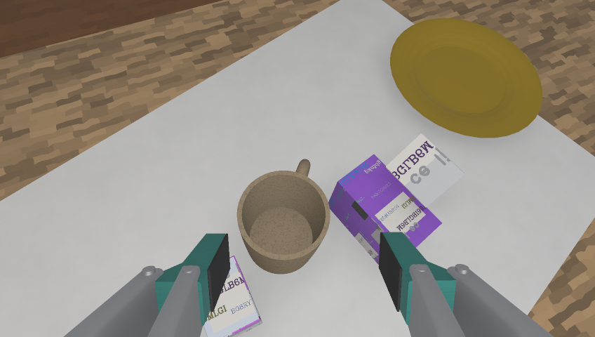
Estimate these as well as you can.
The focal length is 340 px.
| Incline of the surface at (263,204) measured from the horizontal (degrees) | 88 degrees |
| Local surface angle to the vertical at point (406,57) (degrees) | 79 degrees |
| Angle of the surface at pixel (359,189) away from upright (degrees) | 90 degrees |
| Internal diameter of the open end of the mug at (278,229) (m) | 0.07 m |
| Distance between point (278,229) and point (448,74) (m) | 0.31 m |
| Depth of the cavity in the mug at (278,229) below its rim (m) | 0.08 m |
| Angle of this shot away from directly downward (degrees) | 26 degrees |
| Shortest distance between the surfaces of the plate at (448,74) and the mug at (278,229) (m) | 0.16 m |
